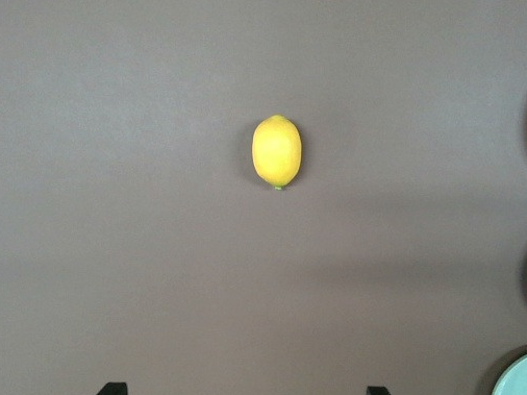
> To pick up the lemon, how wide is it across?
roughly 59 mm
